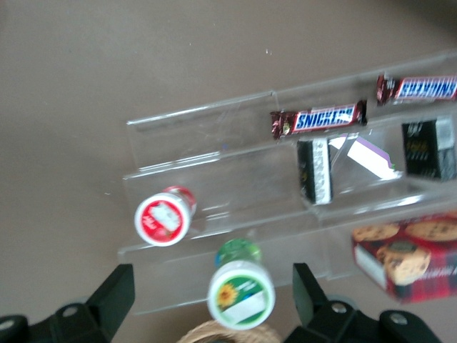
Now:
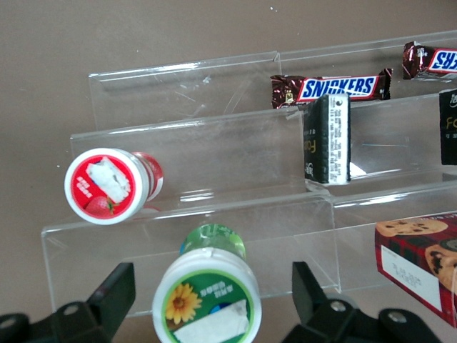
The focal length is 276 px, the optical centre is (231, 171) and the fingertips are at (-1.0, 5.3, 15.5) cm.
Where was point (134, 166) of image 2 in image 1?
[181, 205]
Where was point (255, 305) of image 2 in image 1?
[270, 293]
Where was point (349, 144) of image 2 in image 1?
[330, 174]
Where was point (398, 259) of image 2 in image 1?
[364, 256]
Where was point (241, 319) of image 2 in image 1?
[261, 302]
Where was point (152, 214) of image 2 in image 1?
[193, 234]
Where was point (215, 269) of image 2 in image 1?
[244, 274]
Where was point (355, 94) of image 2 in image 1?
[338, 123]
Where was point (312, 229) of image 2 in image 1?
[306, 236]
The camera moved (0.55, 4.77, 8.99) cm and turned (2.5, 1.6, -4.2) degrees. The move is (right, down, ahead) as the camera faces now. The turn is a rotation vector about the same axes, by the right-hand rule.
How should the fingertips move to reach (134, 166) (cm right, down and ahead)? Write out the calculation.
Same point in image 1: (181, 205)
Lens distortion: small
With the camera's turn undone = (181, 205) rotated by (-2.5, -1.6, 4.2) degrees = (170, 213)
Disparity in y = 213 − 166 = 47 px
Pixels from centre = 213 − 171 = 42 px
Depth = (focal length × move down − pixels from centre × move ahead) / disparity = (276 × 4.77 − 42 × 8.99) / 47 = (1316.52 − 377.58) / 47 = 938.94 / 47 = 20.0 cm
Right of the camera = (x − centre x) × depth / focal length = (134 − 231) × 20.0 / 276 = -7.0 cm
Down from the camera = (y − centre y) × depth / focal length = (166 − 171) × 20.0 / 276 = -0.4 cm
Offset = (right, down, depth) − fingertips = (-7.0, -0.4, 20.0) − (-1.0, 5.3, 15.5) = (-6.0, -5.7, 4.5) cm
Between the fingers? no
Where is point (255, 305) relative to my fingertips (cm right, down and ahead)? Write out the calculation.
Same point in image 1: (270, 293)
Lens distortion: small
With the camera's turn undone = (270, 293) rotated by (-2.5, -1.6, 4.2) degrees = (253, 310)
Disparity in y = 310 − 305 = 5 px, too small to triangulate
Depth by eye ≈ 13.7 cm
Right of the camera = (x − centre x) × depth / focal length = (255 − 231) × 13.7 / 276 = 1.2 cm
Down from the camera = (y − centre y) × depth / focal length = (305 − 171) × 13.7 / 276 = 6.7 cm
Offset = (right, down, depth) − fingertips = (1.2, 6.7, 13.7) − (-1.0, 5.3, 15.5) = (2.2, 1.4, -1.8) cm
Between the fingers? maybe
